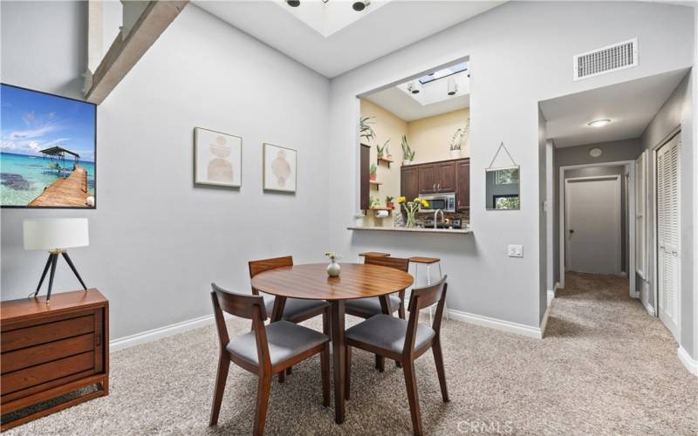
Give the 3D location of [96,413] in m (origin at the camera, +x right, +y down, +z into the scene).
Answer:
(-1.48, 1.15, 1.75)

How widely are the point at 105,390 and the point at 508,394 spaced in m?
2.61

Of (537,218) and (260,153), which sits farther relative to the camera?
(260,153)

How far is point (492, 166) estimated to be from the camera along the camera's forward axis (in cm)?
311

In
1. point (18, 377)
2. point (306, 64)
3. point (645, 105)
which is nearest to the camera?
point (18, 377)

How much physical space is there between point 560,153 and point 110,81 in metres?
6.05

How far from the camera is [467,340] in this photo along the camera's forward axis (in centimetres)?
279

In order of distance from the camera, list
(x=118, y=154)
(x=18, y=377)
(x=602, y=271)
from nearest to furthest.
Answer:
1. (x=18, y=377)
2. (x=118, y=154)
3. (x=602, y=271)

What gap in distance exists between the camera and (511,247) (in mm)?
3002

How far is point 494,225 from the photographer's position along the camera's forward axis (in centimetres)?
311

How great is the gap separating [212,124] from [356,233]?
7.39ft

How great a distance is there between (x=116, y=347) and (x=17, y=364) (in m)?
0.90

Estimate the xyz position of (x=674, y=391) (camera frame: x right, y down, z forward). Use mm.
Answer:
(2156, 1146, 1975)

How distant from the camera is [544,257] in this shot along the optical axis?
3383 millimetres

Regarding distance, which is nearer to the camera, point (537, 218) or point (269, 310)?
point (269, 310)

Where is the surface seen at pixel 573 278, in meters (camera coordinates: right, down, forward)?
(4.22, 1.14, 5.61)

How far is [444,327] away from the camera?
3131 millimetres

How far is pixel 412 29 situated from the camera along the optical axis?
340cm

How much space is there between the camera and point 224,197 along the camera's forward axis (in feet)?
10.7

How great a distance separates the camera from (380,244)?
4035 millimetres

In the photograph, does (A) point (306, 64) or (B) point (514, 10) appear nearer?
(B) point (514, 10)

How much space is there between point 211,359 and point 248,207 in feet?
5.45

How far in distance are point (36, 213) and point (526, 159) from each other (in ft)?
13.5
